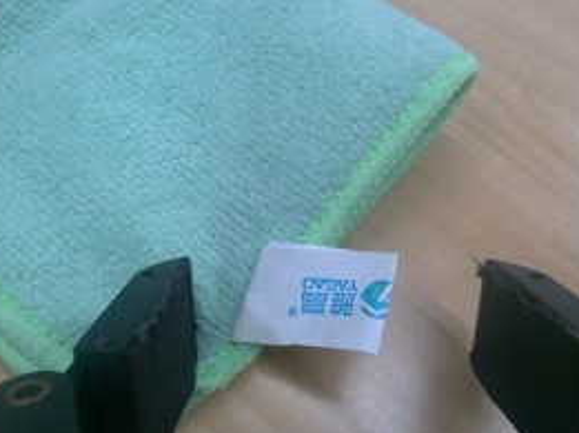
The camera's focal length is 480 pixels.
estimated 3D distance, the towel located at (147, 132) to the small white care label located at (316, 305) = 5.6 centimeters.
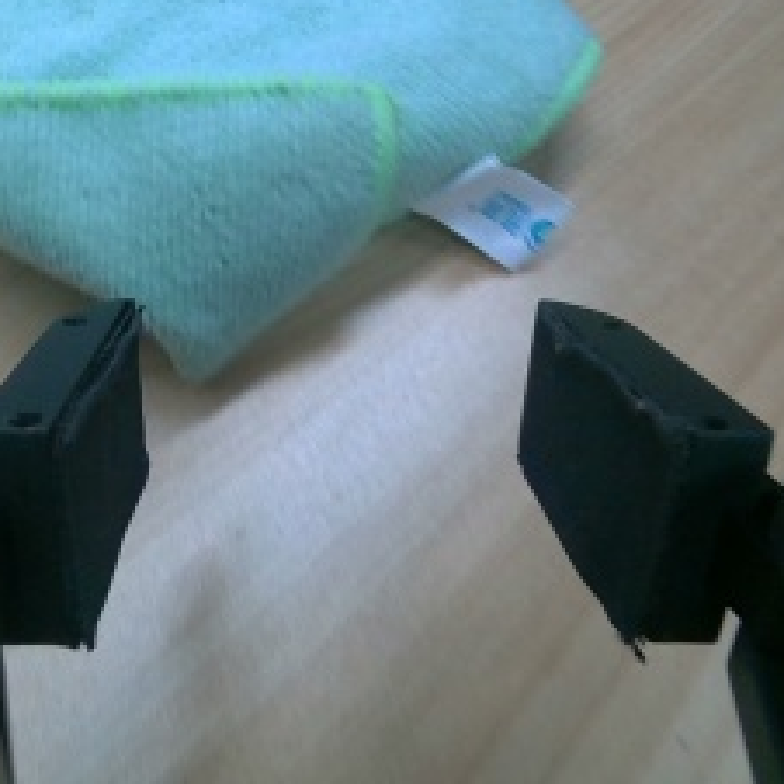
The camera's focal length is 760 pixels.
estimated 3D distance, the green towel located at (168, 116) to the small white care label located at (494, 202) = 8.1 centimeters.
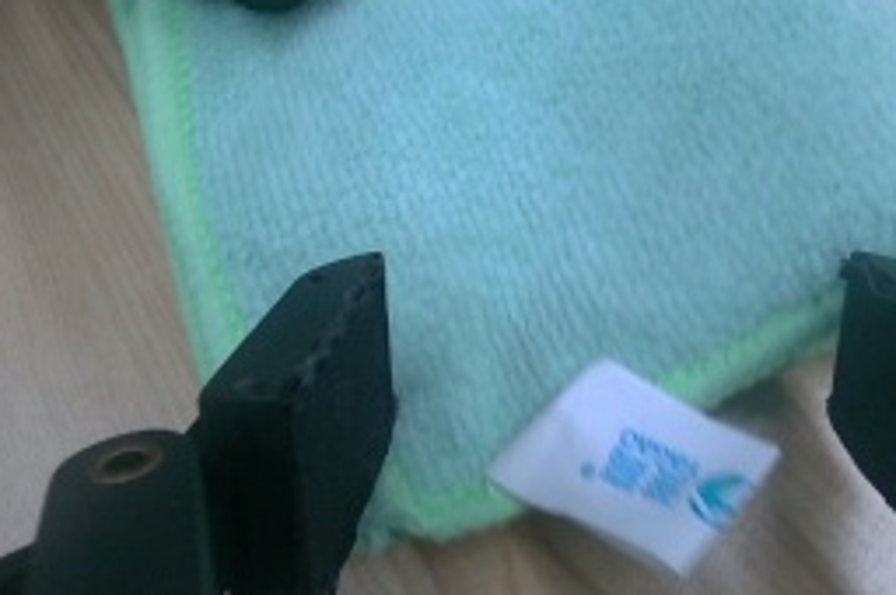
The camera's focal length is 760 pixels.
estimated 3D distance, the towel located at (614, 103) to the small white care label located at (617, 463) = 5.7 centimeters.
